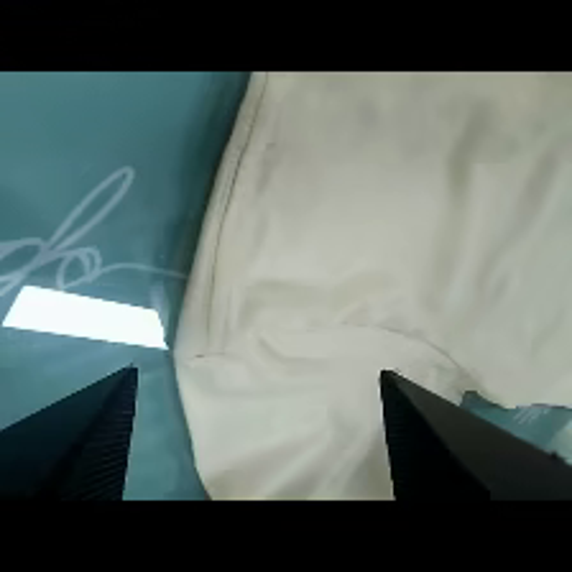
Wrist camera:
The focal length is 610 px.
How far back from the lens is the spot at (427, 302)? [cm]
29.8 cm
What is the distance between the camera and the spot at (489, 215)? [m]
0.283 m
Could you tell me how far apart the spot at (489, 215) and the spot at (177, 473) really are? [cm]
18.4 cm
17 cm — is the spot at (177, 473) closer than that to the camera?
No
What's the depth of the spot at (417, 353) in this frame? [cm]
32.5 cm
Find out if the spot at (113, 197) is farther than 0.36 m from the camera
No
